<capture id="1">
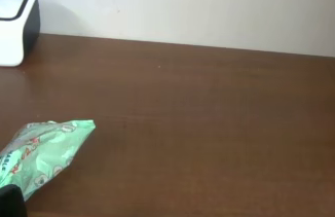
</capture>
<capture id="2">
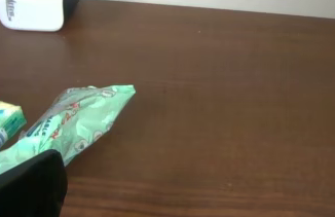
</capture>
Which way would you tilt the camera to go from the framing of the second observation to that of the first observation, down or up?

up

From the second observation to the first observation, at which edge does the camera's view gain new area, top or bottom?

top

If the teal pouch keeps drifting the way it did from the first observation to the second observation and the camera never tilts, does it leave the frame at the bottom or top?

top

